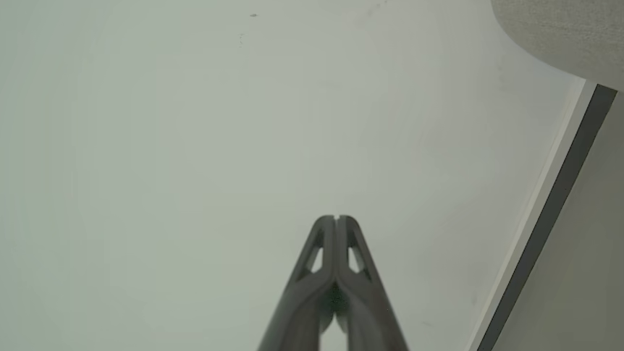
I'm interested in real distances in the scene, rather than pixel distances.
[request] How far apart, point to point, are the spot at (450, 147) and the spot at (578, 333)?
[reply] 41.3 centimeters
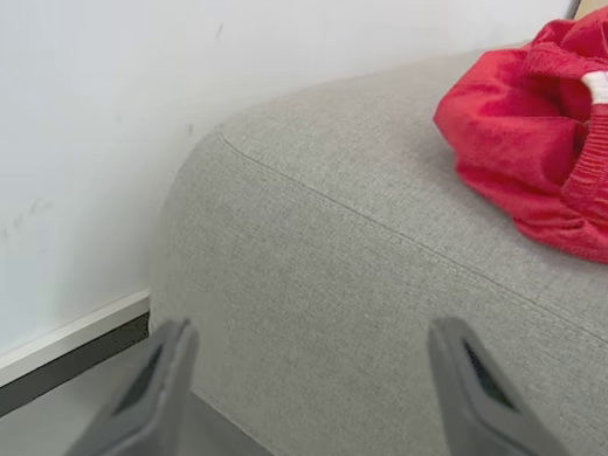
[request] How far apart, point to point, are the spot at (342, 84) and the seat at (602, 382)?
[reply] 34.0 centimeters
